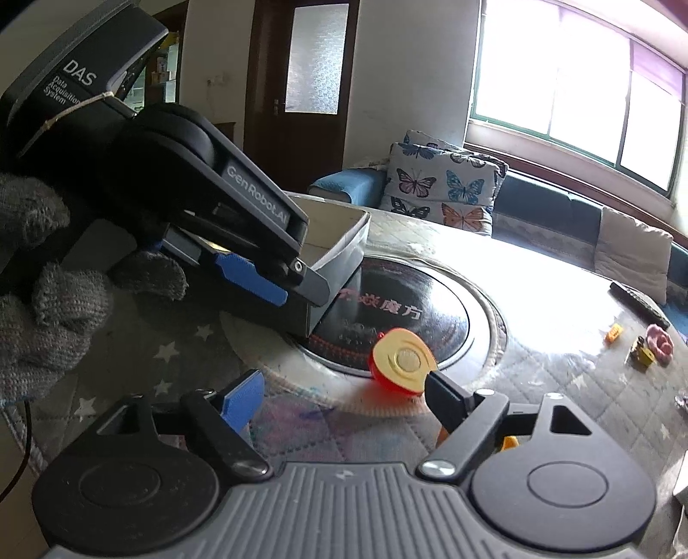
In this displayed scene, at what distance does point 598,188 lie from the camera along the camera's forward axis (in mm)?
1788

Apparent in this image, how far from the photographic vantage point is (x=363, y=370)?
0.269m

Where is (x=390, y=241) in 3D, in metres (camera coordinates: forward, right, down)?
(0.505, 0.074, -0.091)

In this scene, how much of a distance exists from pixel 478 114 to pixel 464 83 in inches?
26.16

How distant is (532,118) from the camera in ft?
6.319

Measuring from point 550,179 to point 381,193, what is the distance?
1.238 meters

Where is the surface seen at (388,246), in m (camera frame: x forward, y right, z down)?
(0.491, 0.069, -0.080)

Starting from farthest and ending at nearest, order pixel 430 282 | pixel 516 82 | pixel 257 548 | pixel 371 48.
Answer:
1. pixel 516 82
2. pixel 371 48
3. pixel 430 282
4. pixel 257 548

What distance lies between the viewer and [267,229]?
0.375 feet

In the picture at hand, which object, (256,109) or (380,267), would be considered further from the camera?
(256,109)

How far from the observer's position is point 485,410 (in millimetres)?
80

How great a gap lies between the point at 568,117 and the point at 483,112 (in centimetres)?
73.9

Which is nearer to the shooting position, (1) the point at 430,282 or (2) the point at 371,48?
(1) the point at 430,282

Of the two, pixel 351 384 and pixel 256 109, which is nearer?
pixel 351 384

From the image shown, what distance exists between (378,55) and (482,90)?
0.978 meters

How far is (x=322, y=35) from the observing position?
1.839 meters

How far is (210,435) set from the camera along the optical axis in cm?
6.7

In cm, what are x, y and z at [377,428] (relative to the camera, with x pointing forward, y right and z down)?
(21.5, 2.4, 9.4)

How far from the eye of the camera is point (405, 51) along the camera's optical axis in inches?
59.97

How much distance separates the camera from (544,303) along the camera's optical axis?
0.394 meters

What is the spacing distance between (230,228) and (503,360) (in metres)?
0.279

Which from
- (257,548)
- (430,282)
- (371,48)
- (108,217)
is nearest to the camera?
(257,548)

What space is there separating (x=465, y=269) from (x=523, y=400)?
25.0 centimetres
